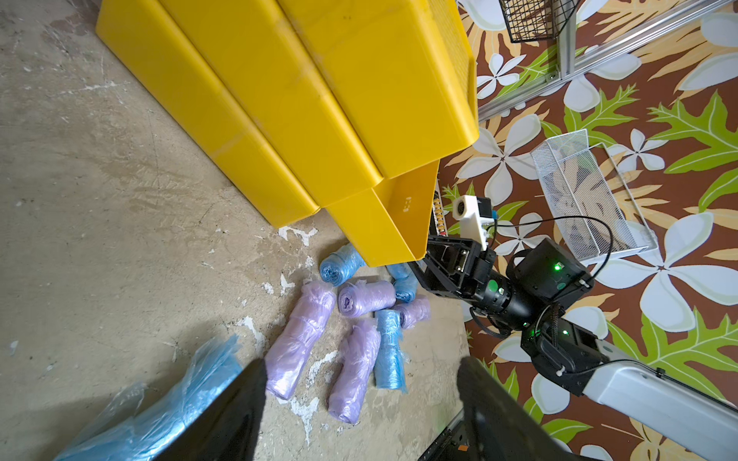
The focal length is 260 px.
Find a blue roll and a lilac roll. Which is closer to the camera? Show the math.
Blue roll: pixel (339, 266), depth: about 31.6 cm
Lilac roll: pixel (285, 359), depth: about 23.5 cm
Compare the depths: 23.5 < 31.6
Closer: lilac roll
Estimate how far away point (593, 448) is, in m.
0.567
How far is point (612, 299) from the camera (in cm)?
58.7
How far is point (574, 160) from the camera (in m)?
0.671
